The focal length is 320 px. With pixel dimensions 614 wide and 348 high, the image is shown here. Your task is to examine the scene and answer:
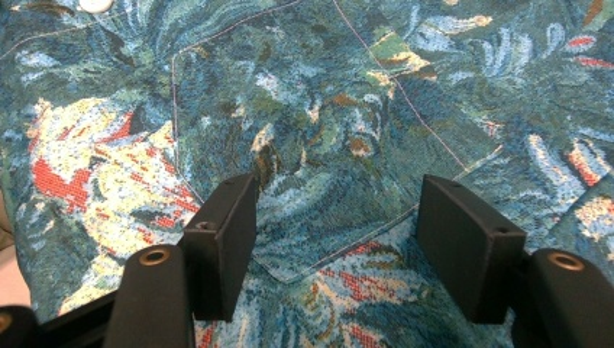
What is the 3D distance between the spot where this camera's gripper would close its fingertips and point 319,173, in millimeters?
28

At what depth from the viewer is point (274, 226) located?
0.410ft

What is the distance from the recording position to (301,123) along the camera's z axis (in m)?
0.146

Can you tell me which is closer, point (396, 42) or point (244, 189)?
point (244, 189)

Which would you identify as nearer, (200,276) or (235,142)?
(200,276)

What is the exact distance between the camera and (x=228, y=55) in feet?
0.528

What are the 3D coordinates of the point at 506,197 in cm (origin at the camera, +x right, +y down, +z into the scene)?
(7.7, 0.9, 12.1)

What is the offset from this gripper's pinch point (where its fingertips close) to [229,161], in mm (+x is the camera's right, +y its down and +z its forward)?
(-43, -12, 28)

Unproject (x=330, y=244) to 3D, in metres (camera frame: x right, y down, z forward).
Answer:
(0.010, 0.029, 0.132)

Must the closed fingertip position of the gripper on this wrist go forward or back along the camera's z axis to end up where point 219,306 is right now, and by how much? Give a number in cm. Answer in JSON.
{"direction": "back", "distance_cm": 3.8}

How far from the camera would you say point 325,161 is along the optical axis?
0.141 m

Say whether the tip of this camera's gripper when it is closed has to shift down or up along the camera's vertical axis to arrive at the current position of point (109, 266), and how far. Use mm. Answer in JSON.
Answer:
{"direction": "down", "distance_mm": 32}

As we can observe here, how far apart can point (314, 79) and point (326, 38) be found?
0.027 m

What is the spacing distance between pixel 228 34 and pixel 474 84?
5.00 inches

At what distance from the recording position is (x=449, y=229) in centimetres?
8.1

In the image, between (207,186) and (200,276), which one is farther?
(207,186)

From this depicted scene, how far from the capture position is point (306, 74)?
15.4cm

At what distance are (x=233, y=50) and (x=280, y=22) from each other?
0.029m

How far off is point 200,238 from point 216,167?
0.075 meters

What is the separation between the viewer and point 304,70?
0.155 meters

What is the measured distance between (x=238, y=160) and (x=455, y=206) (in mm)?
94

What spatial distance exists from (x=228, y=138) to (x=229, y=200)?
70 mm

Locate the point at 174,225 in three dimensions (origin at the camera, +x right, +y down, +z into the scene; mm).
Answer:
(-57, 22, 135)

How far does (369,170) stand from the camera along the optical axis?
141 millimetres

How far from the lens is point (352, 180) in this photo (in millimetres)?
139
